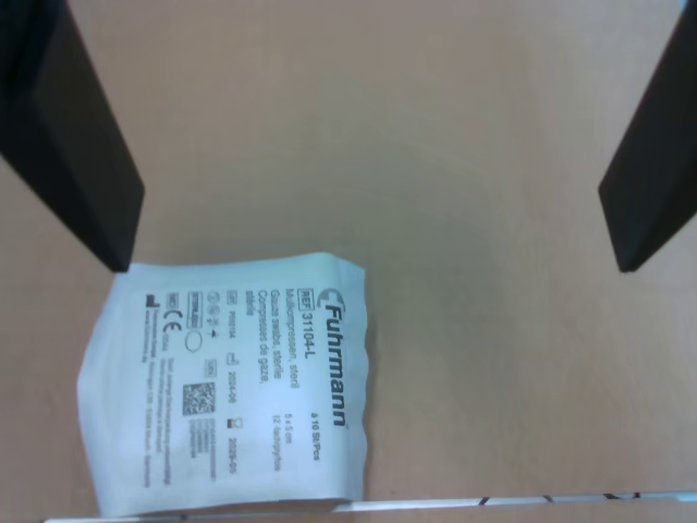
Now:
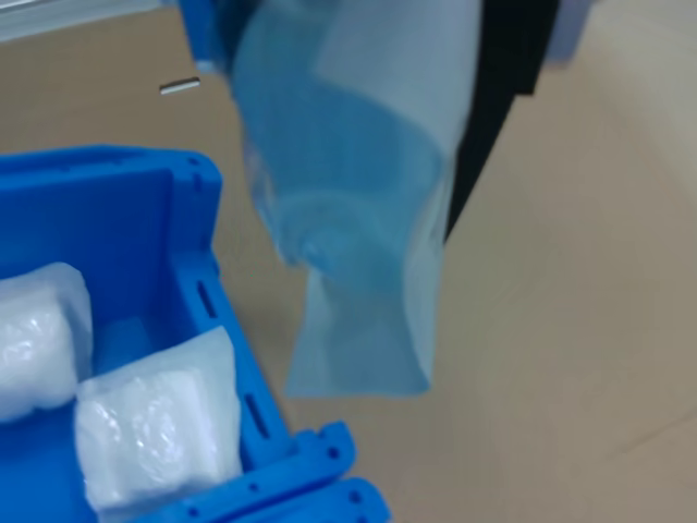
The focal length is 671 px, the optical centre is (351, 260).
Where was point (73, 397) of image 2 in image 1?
out of view
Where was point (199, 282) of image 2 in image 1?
out of view
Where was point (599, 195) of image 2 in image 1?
[394, 19]
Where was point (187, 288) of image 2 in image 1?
out of view
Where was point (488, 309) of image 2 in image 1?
[140, 81]
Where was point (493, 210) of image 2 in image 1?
out of view
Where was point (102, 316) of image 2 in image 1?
out of view
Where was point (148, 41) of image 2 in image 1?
out of view
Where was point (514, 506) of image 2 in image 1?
out of view
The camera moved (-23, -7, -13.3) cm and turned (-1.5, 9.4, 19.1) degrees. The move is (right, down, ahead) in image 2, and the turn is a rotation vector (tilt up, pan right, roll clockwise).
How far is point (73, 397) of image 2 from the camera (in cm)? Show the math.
Same point in image 1: out of view, so can't triangulate
Estimated depth ≈ 31.2 cm
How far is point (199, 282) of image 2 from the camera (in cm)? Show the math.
Same point in image 1: out of view, so can't triangulate
Estimated depth ≈ 32.0 cm
